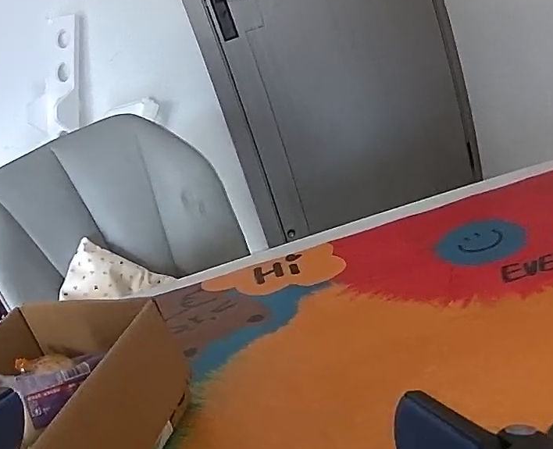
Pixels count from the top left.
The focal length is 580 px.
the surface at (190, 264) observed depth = 113 centimetres.
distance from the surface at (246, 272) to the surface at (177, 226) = 48 centimetres.
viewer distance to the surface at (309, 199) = 220 centimetres.
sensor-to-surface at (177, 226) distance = 112 centimetres.
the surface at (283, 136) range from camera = 210 centimetres.
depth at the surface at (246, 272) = 66 centimetres.
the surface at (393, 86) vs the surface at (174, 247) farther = The surface at (393, 86).
